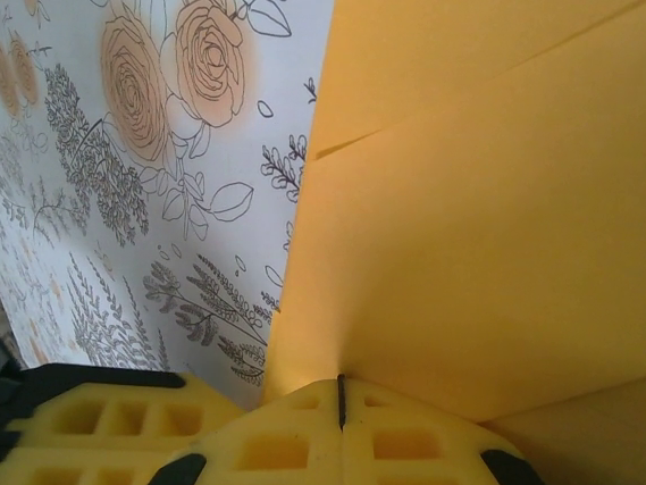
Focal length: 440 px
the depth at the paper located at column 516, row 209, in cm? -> ~5.4 centimetres
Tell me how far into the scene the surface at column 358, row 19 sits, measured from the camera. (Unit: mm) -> ~63 millimetres
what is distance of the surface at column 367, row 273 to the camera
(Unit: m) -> ~0.076 metres
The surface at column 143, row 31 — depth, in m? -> ~0.109 metres
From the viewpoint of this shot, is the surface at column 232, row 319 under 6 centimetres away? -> nope
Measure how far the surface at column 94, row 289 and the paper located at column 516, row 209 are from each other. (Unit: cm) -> ~21.3 centimetres
